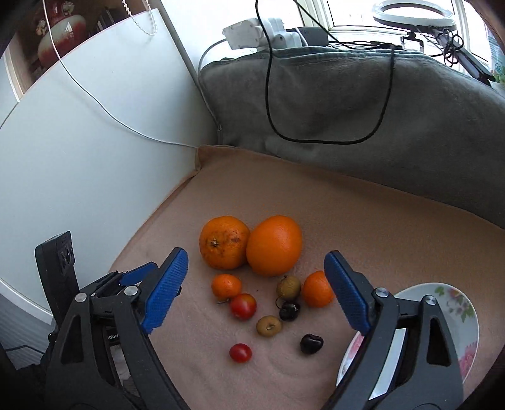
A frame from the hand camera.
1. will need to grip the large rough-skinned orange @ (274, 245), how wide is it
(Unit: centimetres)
Close to 7.0 centimetres.
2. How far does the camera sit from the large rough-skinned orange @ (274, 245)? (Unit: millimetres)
Estimated at 227 millimetres.
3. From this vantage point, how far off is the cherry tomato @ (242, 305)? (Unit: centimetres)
Around 20.3 centimetres.
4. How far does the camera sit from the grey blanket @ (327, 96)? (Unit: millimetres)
Roughly 211 millimetres from the viewpoint.
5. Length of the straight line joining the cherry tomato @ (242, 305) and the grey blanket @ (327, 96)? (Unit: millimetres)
I'd say 278 millimetres.
